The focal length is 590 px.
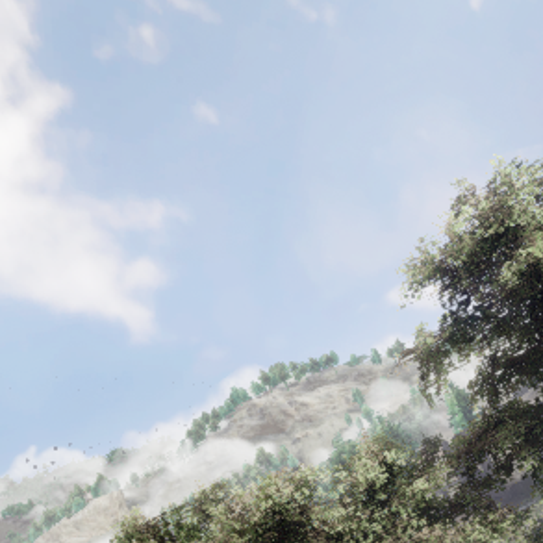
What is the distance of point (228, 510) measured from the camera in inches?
693

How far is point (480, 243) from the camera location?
13520mm

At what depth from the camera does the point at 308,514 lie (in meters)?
13.6

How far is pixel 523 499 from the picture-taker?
43.0m

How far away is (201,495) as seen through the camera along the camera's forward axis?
28.0 meters
